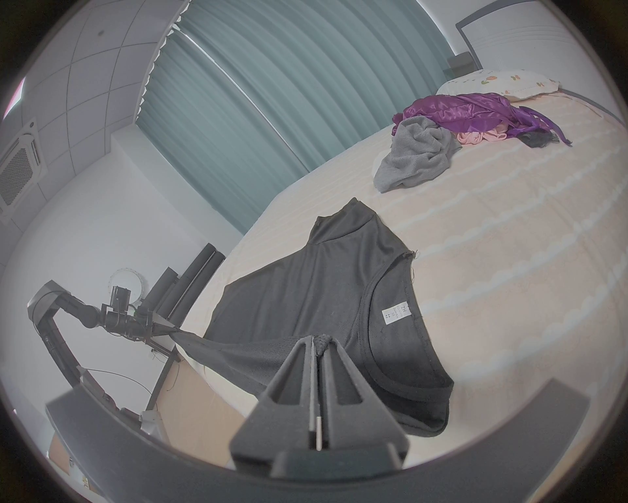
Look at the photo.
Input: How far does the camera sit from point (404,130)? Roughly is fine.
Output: approximately 29 centimeters
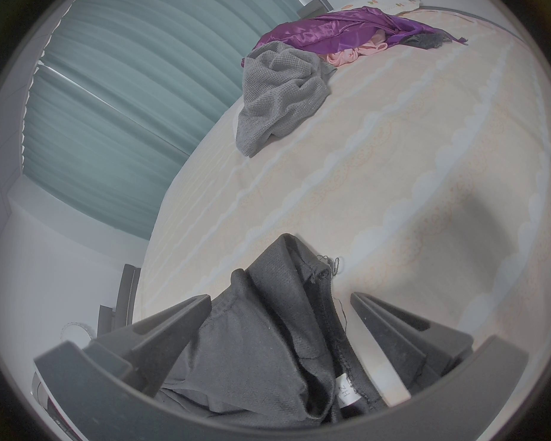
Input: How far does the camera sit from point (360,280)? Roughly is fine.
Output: approximately 9 centimeters
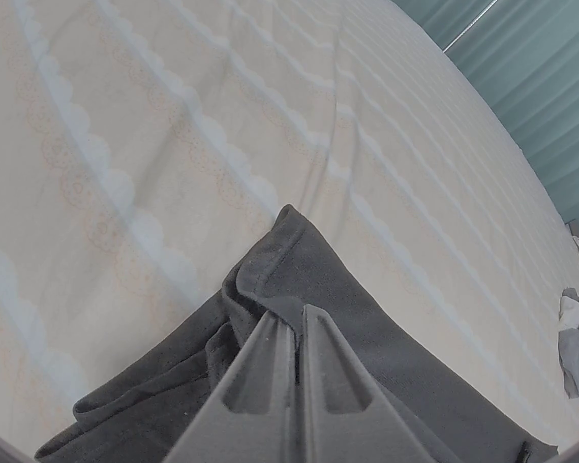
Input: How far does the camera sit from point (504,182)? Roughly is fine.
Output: approximately 50 centimeters
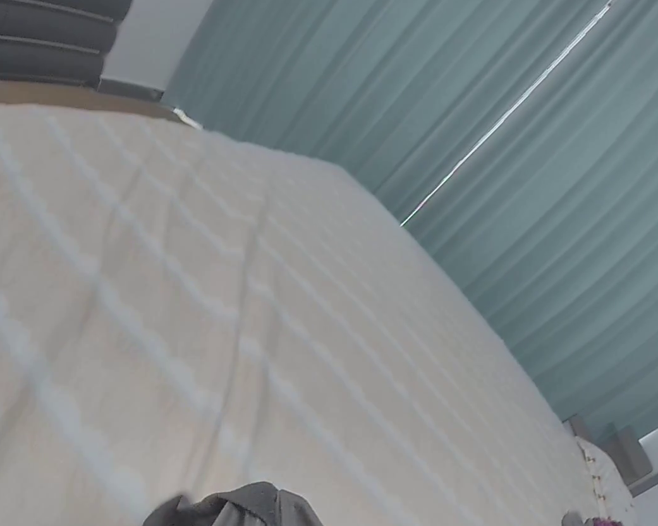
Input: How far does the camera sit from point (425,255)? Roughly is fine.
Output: approximately 116 centimeters
